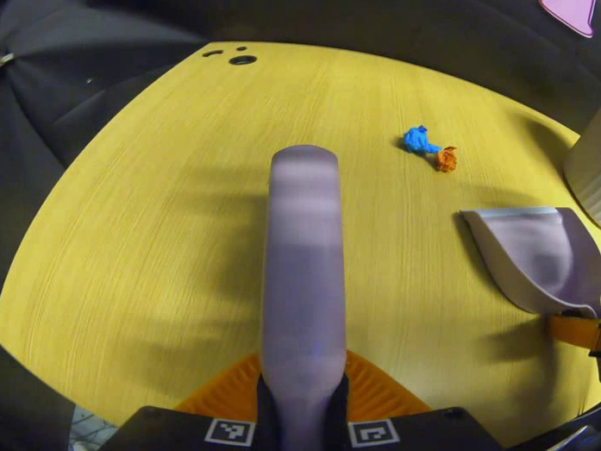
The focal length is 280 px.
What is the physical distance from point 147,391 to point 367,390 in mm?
176

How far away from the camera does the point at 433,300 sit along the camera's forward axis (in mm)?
214

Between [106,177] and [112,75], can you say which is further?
[112,75]

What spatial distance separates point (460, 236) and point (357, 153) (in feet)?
0.513

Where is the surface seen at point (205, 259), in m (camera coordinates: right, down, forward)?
(-0.081, 0.033, 0.224)

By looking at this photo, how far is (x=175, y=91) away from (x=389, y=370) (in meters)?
0.513

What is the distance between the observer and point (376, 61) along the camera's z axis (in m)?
0.469

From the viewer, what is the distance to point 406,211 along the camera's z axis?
0.865 ft

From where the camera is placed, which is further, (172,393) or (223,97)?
(223,97)

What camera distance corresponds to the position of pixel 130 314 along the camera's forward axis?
19.0 centimetres

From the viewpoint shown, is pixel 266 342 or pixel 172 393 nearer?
pixel 266 342

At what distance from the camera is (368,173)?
0.288m

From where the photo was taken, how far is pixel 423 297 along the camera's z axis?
0.215 meters

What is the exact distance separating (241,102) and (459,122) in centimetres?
34.3

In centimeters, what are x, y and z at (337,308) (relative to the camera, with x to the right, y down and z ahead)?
(1.6, 4.0, 11.1)

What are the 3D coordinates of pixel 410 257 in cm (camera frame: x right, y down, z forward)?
(10.0, 3.3, 23.6)

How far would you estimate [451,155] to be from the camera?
0.283 meters

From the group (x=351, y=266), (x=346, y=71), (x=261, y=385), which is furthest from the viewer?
(x=346, y=71)

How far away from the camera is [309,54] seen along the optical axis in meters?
0.469

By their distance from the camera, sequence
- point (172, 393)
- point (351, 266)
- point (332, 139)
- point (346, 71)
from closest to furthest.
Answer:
point (172, 393) < point (351, 266) < point (332, 139) < point (346, 71)

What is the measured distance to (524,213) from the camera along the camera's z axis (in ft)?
0.836

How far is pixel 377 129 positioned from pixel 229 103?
210 millimetres

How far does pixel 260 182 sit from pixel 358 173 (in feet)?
0.341
